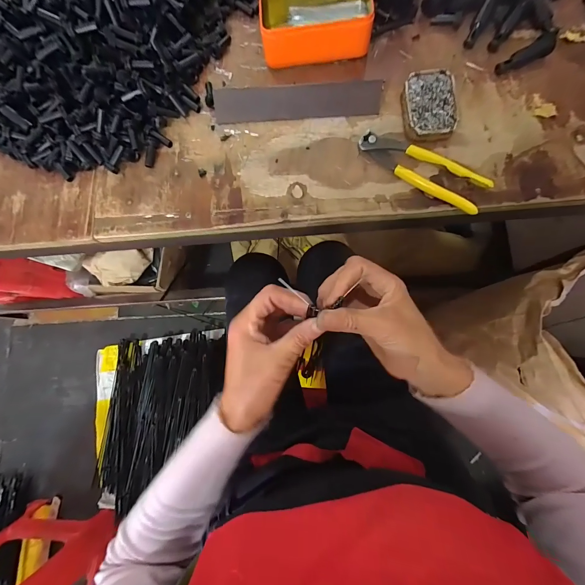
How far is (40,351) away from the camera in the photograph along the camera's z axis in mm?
1117

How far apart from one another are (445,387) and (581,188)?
30.2cm

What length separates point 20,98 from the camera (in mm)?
392

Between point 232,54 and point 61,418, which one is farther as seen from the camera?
point 61,418

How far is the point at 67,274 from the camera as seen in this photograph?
89.9cm

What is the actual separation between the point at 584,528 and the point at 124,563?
42.6 cm

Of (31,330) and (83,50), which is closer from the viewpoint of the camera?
(83,50)

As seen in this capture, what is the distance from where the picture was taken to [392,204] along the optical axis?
367 mm

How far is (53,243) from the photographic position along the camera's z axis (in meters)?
0.394

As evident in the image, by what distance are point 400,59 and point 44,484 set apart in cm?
155.4

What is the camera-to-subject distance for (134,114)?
392mm

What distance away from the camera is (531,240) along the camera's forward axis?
2.642 feet

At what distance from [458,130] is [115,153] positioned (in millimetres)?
451

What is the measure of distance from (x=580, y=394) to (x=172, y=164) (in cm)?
66.1

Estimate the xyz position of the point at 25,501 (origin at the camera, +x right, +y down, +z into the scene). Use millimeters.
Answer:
(-919, 718, 1005)

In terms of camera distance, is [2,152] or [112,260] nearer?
[2,152]

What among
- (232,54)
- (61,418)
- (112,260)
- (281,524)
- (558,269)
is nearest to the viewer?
(281,524)

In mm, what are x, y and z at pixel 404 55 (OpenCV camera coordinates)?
(151, -320, 394)

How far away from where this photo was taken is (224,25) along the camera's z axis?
42.2 cm

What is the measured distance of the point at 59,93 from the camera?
393 millimetres

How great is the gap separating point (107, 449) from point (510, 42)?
4.701ft

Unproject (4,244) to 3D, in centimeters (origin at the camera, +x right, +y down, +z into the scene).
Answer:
(-39.5, -6.6, 40.1)

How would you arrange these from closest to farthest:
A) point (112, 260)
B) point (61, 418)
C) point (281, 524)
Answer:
1. point (281, 524)
2. point (112, 260)
3. point (61, 418)
